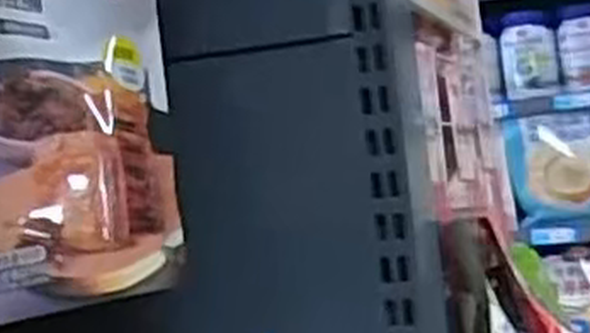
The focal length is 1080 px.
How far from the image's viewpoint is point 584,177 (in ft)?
8.071

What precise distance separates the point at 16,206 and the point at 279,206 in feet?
0.850

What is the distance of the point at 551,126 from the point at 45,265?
208.7 centimetres

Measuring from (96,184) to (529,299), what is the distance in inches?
18.54

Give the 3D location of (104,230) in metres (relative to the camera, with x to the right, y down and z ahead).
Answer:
(-0.094, 0.031, 0.532)

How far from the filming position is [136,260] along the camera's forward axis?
1.781 ft

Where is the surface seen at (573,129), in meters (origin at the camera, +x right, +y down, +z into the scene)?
(0.626, -0.084, 2.458)

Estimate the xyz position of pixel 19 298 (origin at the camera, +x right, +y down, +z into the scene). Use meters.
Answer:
(-0.127, 0.061, 0.499)

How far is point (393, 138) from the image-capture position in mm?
642

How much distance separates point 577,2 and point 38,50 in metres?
2.118

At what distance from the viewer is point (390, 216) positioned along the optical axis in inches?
25.26

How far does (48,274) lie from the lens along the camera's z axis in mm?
509

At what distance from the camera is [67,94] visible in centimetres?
53.7

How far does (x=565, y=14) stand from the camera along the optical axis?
2.495m

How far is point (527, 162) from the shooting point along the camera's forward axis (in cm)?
247.7

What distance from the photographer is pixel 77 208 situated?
524 millimetres
